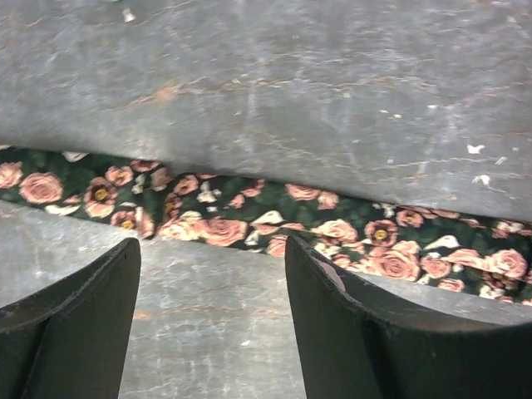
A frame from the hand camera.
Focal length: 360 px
Along the gripper's forward direction, how far do the fingertips have left to the cloth at (478, 255), in meters? Round it. Number only.
0.05
Is the cloth at (478, 255) to the gripper's left or to its right?
right
